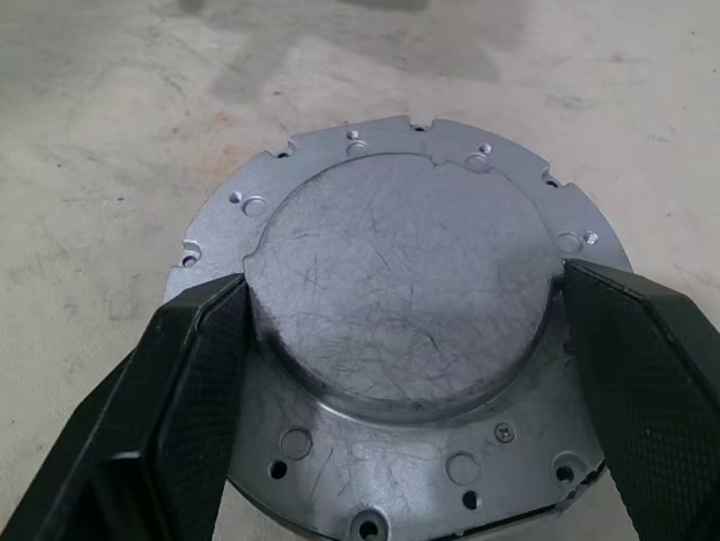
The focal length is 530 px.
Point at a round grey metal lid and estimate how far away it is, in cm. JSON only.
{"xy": [412, 415], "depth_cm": 8.7}
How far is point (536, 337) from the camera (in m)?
0.093
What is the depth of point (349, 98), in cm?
18.3
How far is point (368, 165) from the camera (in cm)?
11.1
